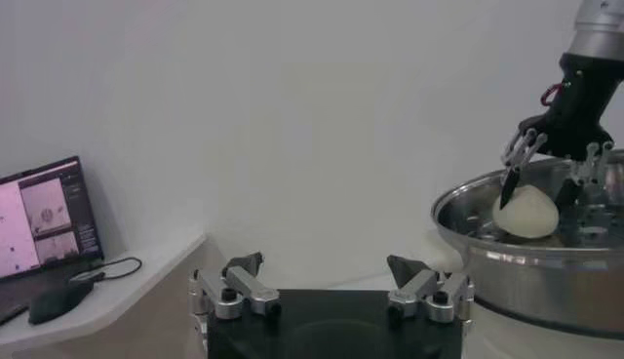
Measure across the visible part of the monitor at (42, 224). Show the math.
Real span ≈ 23.4 cm
Edges: (32, 170), (51, 265)
Apparent span = √((51 − 32)² + (265 − 170)²) = 97 px
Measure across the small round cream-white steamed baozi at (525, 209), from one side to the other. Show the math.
Real span ≈ 6.7 cm
Edges: (525, 186), (525, 237)
Apparent span = 237 − 186 = 51 px
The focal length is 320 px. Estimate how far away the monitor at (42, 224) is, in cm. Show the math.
Depth = focal length × real span ÷ apparent span = 320 × 23.4 ÷ 97 = 77.2 cm
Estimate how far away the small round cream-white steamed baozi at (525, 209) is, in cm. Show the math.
Depth = focal length × real span ÷ apparent span = 320 × 6.7 ÷ 51 = 42.0 cm
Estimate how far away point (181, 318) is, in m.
0.81
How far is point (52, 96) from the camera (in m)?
0.76
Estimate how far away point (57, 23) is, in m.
0.73
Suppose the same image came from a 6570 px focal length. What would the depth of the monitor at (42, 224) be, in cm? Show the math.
Depth = focal length × real span ÷ apparent span = 6570 × 23.4 ÷ 97 = 1584.9 cm
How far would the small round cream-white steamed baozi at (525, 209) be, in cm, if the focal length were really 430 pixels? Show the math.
Depth = focal length × real span ÷ apparent span = 430 × 6.7 ÷ 51 = 56.5 cm
